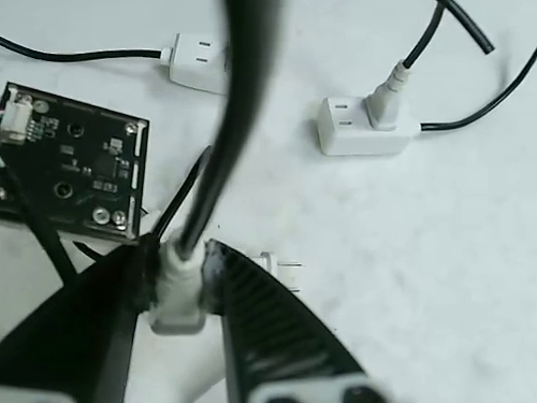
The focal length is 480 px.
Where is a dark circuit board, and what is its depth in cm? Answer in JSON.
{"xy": [76, 157], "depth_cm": 16.6}
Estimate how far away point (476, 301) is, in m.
0.233
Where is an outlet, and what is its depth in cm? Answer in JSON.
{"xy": [348, 133], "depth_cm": 25.8}
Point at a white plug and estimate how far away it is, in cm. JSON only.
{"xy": [196, 60], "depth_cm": 28.3}
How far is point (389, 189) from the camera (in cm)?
26.4
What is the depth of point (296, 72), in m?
0.307
